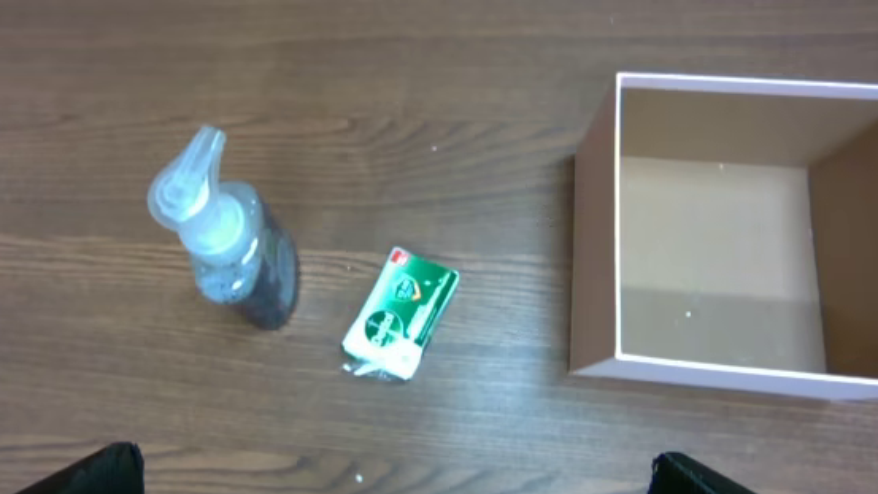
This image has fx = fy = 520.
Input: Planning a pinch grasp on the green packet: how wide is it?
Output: Approx. 5.5 cm
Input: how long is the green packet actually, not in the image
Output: Approx. 9.4 cm
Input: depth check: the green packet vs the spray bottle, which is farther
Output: The green packet
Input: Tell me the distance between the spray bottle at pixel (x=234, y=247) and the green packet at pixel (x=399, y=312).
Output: Approx. 12.8 cm
